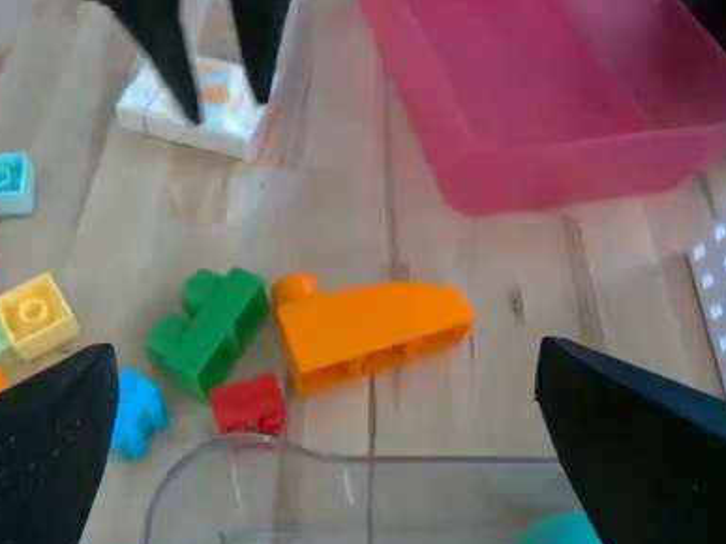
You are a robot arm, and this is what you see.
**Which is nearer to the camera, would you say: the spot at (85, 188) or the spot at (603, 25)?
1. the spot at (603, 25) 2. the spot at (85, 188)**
2

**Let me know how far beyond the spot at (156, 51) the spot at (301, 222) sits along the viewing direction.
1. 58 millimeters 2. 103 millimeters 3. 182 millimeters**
2

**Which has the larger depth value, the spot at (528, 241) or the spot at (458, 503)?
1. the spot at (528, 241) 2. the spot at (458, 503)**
1

